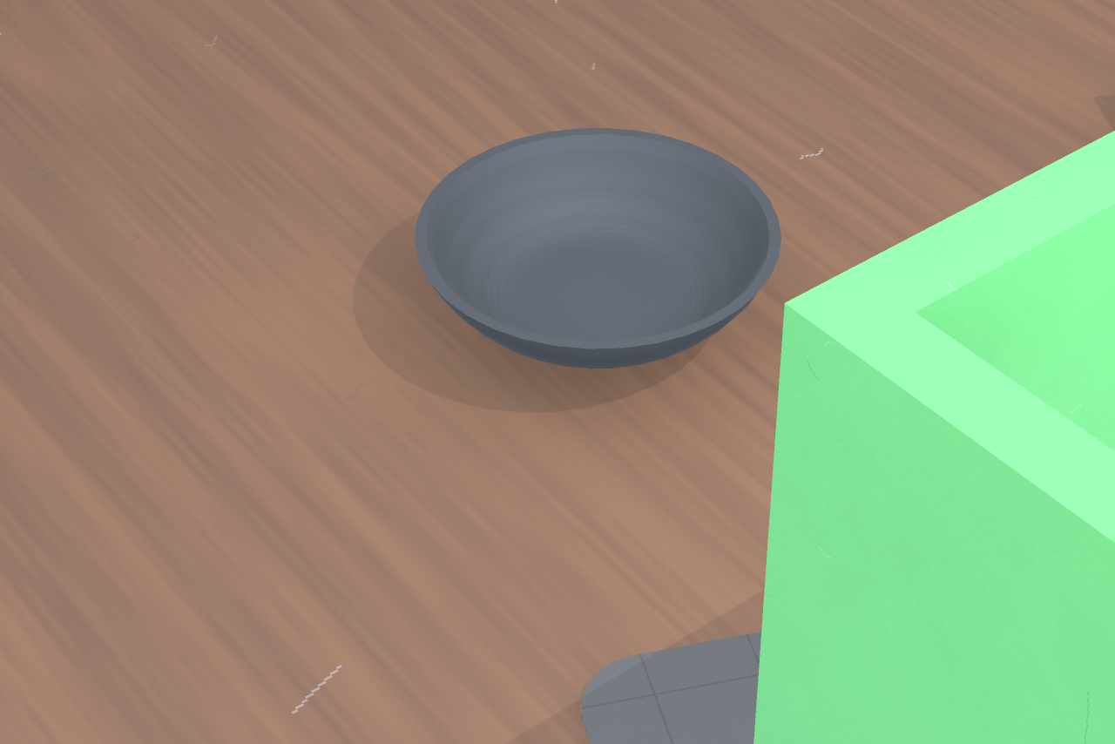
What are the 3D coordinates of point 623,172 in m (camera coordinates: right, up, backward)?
(0.018, 0.054, -0.648)

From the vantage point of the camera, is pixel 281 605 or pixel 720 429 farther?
pixel 720 429

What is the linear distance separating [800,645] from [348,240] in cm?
28.8

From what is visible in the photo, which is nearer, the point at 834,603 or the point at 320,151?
the point at 834,603

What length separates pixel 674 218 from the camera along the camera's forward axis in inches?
25.29

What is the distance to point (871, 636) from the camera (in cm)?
37.5

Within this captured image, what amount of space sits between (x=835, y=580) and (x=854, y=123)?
337 millimetres

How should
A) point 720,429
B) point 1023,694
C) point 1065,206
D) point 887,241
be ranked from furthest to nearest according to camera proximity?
point 887,241, point 720,429, point 1065,206, point 1023,694

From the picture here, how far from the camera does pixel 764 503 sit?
22.49 inches

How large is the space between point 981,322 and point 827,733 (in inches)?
3.02

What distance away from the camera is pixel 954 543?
34.6cm

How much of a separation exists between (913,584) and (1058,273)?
0.06 m

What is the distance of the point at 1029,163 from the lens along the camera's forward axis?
2.223 ft

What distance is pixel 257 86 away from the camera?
710 millimetres

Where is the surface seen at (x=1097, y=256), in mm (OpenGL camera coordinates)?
(86, 18, -379)

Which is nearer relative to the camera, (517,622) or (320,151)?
(517,622)

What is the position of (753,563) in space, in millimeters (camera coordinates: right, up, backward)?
(46, -45, -556)

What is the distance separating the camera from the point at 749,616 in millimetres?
543

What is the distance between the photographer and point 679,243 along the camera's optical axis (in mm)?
640

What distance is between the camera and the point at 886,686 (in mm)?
377

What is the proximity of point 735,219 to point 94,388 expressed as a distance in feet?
0.56

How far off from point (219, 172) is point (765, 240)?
0.16 meters

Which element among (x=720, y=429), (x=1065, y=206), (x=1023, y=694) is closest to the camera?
(x=1023, y=694)
